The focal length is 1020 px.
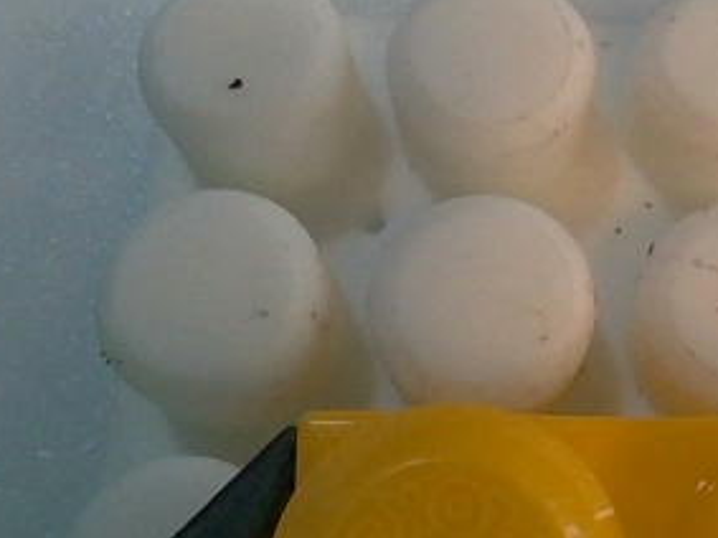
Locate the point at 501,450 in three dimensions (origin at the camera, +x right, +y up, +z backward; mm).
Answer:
(10, -13, -72)

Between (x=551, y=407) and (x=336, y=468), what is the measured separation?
50mm

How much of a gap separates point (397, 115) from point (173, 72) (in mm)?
27

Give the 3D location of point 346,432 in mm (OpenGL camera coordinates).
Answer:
(-1, -14, -86)

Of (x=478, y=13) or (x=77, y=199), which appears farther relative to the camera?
(x=77, y=199)

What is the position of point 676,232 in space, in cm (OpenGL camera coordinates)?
(3.7, 0.4, -11.4)

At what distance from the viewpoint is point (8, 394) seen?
148mm

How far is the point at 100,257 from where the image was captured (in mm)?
153

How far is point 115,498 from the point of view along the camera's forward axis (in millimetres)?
112

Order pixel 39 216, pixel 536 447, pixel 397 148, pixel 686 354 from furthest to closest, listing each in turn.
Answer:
pixel 39 216 > pixel 397 148 > pixel 686 354 > pixel 536 447

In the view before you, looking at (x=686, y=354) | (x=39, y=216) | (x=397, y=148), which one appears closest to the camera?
(x=686, y=354)

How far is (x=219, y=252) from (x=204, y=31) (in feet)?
0.094

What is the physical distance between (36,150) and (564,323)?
0.291ft

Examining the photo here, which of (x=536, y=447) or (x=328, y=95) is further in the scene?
(x=328, y=95)

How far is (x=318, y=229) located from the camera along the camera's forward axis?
132mm

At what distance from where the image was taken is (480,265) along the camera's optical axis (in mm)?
115

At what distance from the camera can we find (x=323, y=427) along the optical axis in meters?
0.089

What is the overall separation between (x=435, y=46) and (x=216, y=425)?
0.052 meters

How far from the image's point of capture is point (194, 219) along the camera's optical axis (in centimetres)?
12.1

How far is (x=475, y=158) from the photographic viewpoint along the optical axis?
0.401 feet

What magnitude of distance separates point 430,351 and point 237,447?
0.028 metres

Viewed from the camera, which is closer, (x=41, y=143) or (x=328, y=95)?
(x=328, y=95)

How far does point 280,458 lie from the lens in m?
0.094
